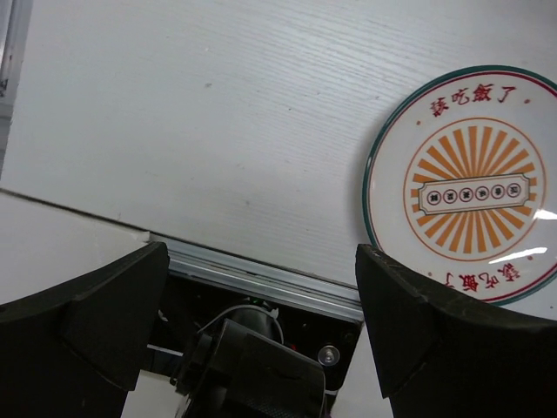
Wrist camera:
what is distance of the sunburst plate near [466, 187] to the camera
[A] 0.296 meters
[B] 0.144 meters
[A] 0.296 meters
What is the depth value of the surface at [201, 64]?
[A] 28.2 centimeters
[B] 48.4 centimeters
[A] 28.2 centimeters
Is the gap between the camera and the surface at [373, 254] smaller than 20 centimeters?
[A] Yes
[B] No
[A] Yes
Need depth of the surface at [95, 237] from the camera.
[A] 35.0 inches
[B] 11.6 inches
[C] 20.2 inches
[B] 11.6 inches
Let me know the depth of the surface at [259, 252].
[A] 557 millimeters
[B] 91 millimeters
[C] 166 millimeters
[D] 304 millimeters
[D] 304 millimeters
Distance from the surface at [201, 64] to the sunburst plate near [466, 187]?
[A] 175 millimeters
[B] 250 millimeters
[B] 250 millimeters
